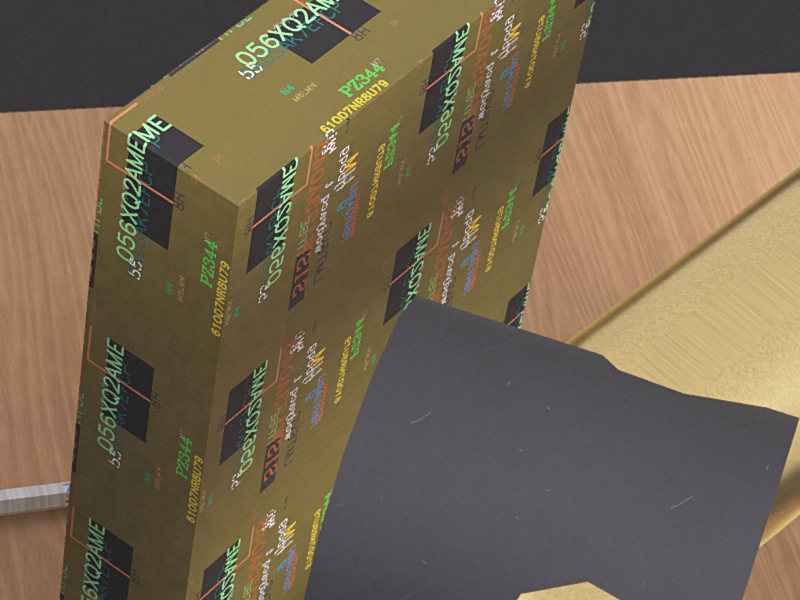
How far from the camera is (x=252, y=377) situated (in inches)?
41.68

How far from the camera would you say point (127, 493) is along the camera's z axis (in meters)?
1.099

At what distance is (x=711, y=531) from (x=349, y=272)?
12.43 inches

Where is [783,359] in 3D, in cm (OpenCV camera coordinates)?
(9.6, 1.5, 82.8)

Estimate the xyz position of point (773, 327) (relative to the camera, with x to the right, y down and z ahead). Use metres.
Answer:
(0.094, 0.007, 0.829)

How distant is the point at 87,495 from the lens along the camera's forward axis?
43.90 inches

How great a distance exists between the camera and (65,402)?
4.195ft

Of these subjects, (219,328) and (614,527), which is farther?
(219,328)

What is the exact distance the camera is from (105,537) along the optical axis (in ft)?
3.681

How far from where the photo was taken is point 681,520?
785mm

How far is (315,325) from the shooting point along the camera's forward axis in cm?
107.9

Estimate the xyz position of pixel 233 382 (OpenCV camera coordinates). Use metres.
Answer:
(-0.053, 0.026, 1.048)

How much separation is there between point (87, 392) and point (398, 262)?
0.114 meters

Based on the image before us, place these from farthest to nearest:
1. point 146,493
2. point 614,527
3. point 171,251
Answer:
point 146,493 → point 171,251 → point 614,527

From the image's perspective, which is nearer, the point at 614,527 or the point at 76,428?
the point at 614,527

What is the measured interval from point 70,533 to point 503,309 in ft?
0.629

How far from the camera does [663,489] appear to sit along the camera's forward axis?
0.788m

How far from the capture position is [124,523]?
1110 mm

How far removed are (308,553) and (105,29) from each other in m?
1.282

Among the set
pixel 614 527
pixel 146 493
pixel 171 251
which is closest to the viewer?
pixel 614 527

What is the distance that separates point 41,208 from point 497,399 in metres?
0.582

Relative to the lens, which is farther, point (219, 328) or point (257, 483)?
point (257, 483)

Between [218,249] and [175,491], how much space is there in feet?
0.378
